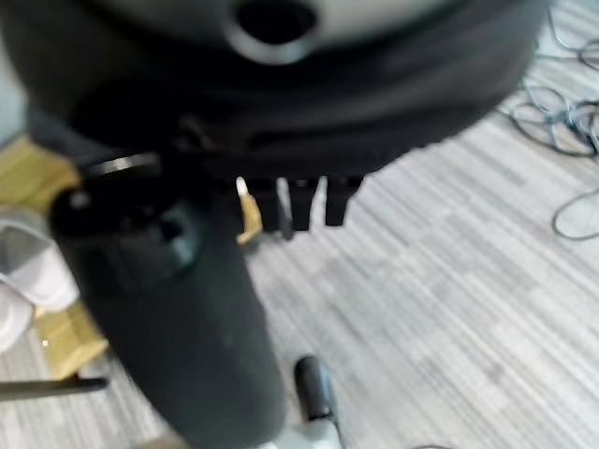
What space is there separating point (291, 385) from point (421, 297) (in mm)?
298

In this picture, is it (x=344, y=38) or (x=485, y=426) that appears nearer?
(x=344, y=38)

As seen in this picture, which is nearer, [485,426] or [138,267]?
[138,267]

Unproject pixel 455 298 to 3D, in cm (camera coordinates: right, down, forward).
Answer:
(29.4, 12.5, 53.2)

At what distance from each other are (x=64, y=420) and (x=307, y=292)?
561 millimetres

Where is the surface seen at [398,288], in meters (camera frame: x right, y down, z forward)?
(0.194, 0.110, 0.556)

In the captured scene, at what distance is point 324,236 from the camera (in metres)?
0.624

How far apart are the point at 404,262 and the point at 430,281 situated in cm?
5.9

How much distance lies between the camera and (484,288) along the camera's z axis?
1.744ft

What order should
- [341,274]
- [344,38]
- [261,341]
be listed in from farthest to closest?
[341,274] → [261,341] → [344,38]

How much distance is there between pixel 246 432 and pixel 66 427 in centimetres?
74.0

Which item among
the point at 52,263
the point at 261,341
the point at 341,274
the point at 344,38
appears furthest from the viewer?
the point at 341,274

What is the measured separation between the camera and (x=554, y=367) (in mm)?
467

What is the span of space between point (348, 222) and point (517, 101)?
49.1 centimetres

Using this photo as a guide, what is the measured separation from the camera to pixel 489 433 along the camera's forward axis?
0.450m

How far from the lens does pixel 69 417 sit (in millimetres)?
560

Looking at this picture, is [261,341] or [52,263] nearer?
[261,341]

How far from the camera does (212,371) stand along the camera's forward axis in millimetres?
66

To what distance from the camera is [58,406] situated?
57.4 centimetres

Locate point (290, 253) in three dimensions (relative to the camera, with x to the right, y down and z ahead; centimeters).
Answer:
(-2.1, 4.5, 62.3)

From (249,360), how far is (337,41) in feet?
0.230

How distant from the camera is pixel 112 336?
6.0 centimetres

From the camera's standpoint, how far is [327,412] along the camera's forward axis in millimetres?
464
